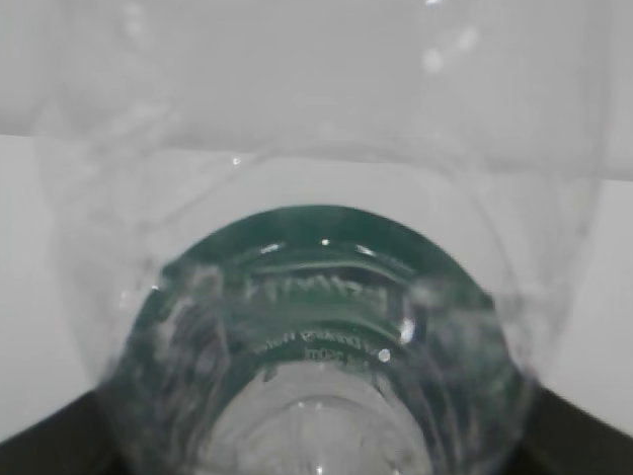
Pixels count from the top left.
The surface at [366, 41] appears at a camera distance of 29.6 cm.
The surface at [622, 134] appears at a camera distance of 31.5 cm.
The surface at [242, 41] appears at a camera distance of 30.2 cm.
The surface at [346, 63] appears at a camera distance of 30.4 cm.
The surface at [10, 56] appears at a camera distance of 32.3 cm.
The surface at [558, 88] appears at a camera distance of 30.2 cm.
